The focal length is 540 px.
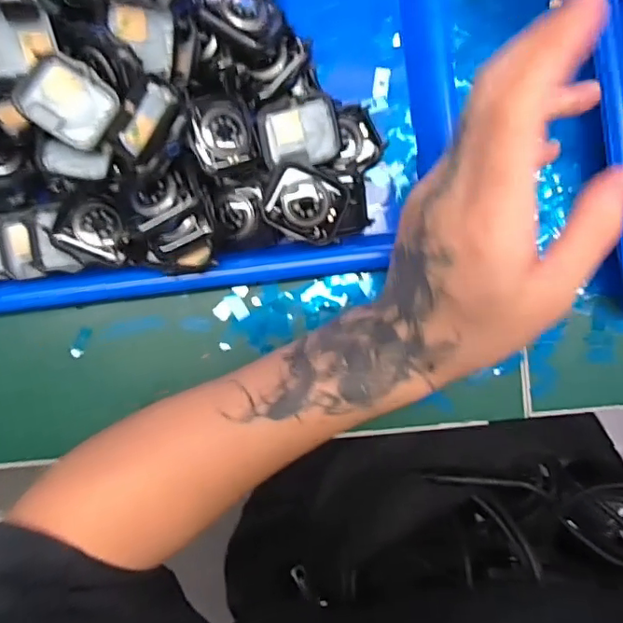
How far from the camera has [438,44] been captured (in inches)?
11.29

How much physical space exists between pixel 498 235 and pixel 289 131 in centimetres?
15.1

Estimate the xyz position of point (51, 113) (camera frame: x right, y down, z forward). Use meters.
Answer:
(-0.132, -0.101, 0.275)

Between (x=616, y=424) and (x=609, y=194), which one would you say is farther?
(x=616, y=424)

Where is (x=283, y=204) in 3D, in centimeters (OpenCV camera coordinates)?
(-1.5, -5.6, 28.2)

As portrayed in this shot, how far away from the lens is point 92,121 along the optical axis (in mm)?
283

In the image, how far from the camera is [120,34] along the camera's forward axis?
0.923 ft

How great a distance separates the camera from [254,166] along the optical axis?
29.7 cm

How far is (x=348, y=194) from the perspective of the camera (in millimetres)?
288

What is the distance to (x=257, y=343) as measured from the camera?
0.32m

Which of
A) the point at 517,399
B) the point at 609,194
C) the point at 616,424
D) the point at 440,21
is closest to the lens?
the point at 609,194

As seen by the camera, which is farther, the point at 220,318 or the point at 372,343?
the point at 220,318

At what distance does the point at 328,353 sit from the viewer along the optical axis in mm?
255

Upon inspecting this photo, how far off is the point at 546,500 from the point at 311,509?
0.580 ft

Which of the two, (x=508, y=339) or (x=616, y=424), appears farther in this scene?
(x=616, y=424)

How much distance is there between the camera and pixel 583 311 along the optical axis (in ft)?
1.03

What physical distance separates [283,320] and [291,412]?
81 millimetres

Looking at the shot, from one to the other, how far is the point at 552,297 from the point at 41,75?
0.27 meters

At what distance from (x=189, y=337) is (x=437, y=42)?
0.21 m

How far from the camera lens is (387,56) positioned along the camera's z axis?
1.004 feet

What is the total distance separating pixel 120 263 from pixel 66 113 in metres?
0.08

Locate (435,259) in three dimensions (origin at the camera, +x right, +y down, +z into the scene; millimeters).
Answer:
(50, -21, 218)

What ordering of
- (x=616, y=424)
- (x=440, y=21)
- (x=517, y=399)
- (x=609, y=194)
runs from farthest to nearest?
(x=616, y=424) → (x=517, y=399) → (x=440, y=21) → (x=609, y=194)
